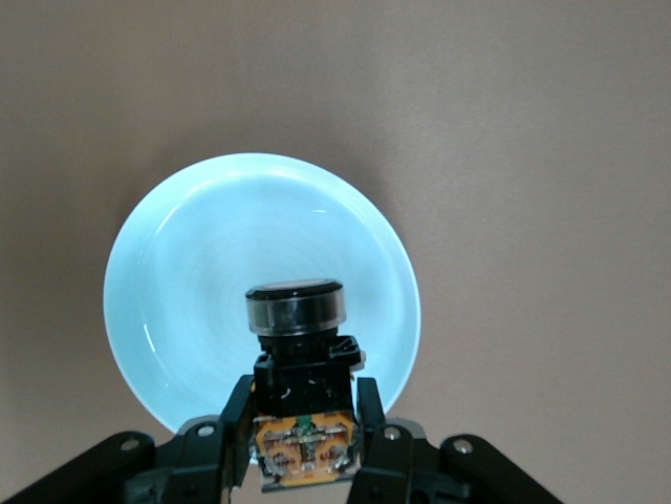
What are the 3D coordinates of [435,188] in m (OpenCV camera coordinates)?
(0.055, -0.037, 0.230)

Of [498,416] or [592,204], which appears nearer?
[592,204]

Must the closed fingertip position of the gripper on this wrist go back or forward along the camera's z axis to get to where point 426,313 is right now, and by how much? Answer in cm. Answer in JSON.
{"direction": "forward", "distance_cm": 7.9}

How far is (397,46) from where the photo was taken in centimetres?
21.8

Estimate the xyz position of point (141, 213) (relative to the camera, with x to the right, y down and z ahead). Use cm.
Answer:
(-11.1, -2.3, 22.8)

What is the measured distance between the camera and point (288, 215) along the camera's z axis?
0.234 m

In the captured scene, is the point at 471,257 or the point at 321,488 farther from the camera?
the point at 321,488

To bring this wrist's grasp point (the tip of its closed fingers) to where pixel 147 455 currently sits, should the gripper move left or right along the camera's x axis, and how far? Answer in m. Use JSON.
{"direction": "left", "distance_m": 0.041}

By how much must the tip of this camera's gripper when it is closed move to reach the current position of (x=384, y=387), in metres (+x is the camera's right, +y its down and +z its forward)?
(0.038, 0.019, 0.076)

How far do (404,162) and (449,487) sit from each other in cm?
16.8

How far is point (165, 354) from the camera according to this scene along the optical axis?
255 millimetres

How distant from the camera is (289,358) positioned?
140 millimetres

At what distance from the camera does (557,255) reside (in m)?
0.231

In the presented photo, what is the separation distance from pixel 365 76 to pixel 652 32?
0.487 feet

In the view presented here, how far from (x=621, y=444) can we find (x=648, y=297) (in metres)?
0.094

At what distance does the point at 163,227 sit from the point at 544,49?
232 millimetres

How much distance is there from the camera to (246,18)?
221 mm

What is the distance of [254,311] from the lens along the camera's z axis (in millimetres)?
141

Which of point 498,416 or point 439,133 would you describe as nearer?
point 439,133

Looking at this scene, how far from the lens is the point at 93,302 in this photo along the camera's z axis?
257 mm

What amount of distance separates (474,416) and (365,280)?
0.111m

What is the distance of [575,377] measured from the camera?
243 millimetres

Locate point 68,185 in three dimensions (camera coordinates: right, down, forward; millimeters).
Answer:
(-164, -42, 245)

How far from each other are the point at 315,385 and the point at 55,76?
0.777 feet

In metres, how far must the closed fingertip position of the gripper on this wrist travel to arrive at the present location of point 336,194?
0.110
